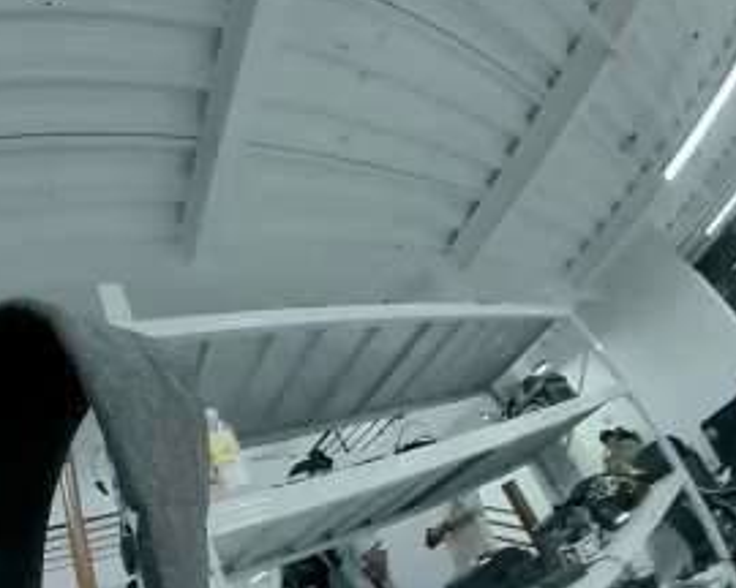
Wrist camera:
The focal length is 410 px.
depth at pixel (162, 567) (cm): 6.9
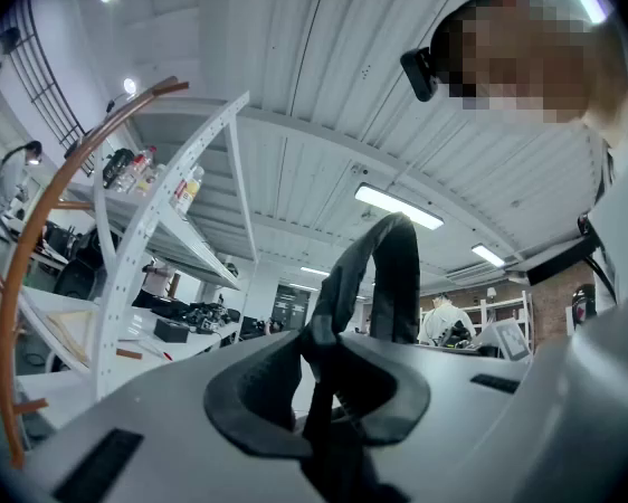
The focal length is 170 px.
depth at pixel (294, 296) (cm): 349.0
